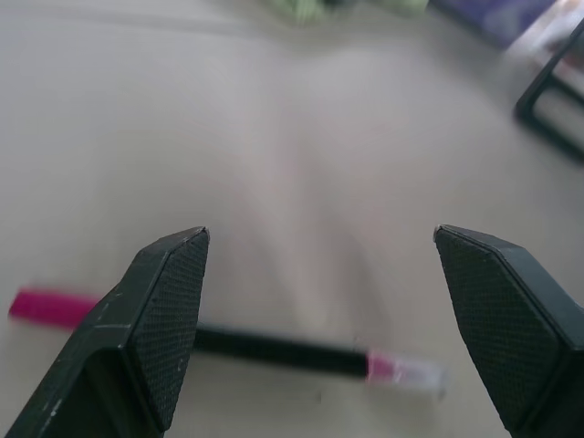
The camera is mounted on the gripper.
Question: the depth at pixel 370,418? Answer in a sentence.
Answer: From the look of it, pixel 370,418 is 11.4 centimeters from the camera.

Question: Tell me the distance between the camera and the pink-ended pen located at 275,349. Answer in a sentence.
Answer: From the lens, the pink-ended pen located at 275,349 is about 10.7 centimeters away.

Question: Measure pixel 228,128 to the pink-ended pen located at 275,349, straight line. Reply in plain English.
Answer: Straight-line distance, pixel 228,128 to the pink-ended pen located at 275,349: 9.6 centimeters.

